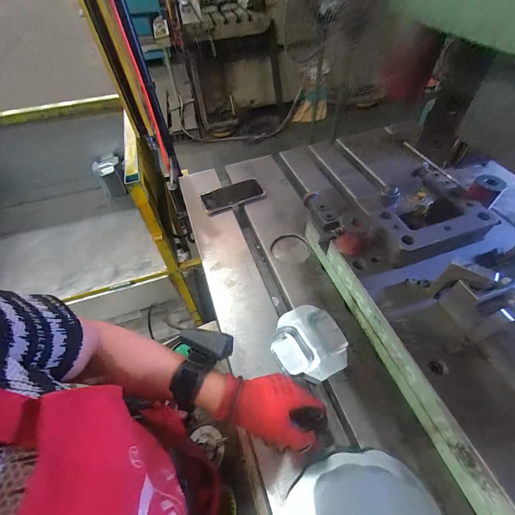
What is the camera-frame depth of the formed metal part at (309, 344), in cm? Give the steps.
Opposite edges: (286, 312), (326, 379)
Real size across the line of sight ≈ 13.1 cm
Apparent size = √((326 - 286)² + (379 - 312)²) = 78 px
Focal length ≈ 270 px
Depth = focal length · real size / apparent size = 270 · 13.1 / 78 = 45.3 cm
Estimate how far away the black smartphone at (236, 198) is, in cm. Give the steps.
Opposite edges: (203, 205), (261, 186)
Real size across the line of sight ≈ 16.3 cm
Apparent size = √((261 - 203)² + (205 - 186)²) = 61 px
Depth = focal length · real size / apparent size = 270 · 16.3 / 61 = 72.1 cm
